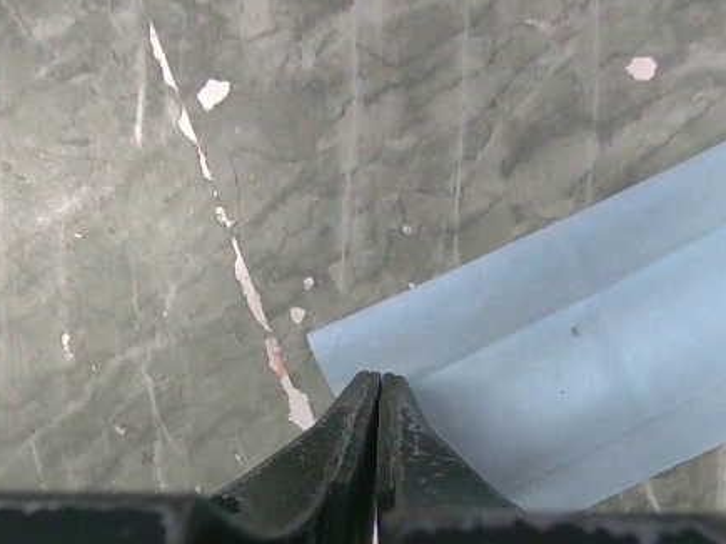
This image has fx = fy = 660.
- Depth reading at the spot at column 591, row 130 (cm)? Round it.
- 17 centimetres.
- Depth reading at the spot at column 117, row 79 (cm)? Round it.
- 17 centimetres.
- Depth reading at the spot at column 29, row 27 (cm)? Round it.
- 17 centimetres.
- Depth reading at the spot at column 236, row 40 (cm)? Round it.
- 17 centimetres.
